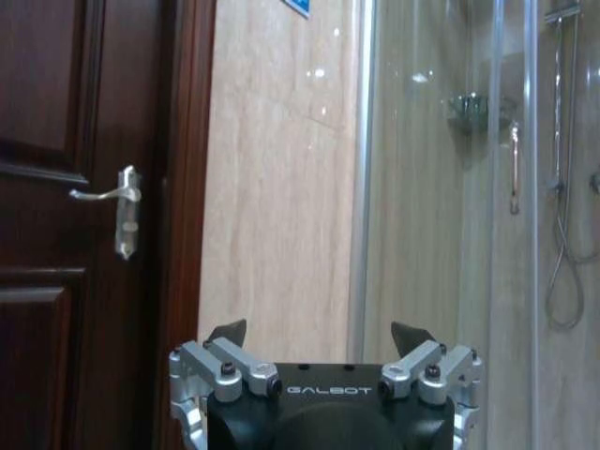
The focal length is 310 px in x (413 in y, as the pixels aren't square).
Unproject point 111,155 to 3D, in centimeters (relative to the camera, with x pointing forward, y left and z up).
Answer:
(63.3, 40.6, 11.1)

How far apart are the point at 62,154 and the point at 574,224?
5.586 ft

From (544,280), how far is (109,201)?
1.50m

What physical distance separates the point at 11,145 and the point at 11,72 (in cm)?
9.7

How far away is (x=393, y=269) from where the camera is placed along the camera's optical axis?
37.69 inches

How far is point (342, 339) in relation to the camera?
3.130 feet

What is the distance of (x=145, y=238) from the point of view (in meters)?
0.66

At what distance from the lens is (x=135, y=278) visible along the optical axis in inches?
25.99

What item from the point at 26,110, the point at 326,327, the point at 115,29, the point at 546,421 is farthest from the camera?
the point at 546,421

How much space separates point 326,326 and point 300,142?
1.352ft

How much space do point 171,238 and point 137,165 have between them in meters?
0.16

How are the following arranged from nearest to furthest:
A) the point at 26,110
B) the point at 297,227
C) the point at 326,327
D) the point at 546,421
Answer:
1. the point at 26,110
2. the point at 297,227
3. the point at 326,327
4. the point at 546,421

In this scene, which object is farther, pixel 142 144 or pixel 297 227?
pixel 297 227

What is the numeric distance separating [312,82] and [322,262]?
1.280ft

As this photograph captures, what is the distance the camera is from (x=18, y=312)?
0.54 metres

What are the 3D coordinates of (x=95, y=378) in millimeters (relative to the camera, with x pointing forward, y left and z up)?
(613, 428, -233)

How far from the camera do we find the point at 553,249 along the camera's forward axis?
1278mm

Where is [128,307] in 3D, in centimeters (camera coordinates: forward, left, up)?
(65.1, 38.0, -13.3)

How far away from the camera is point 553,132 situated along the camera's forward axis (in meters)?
1.30

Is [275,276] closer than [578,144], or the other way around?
[275,276]

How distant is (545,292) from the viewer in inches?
47.92

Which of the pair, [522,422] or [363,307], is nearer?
[522,422]

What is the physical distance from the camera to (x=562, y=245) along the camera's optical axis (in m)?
1.26
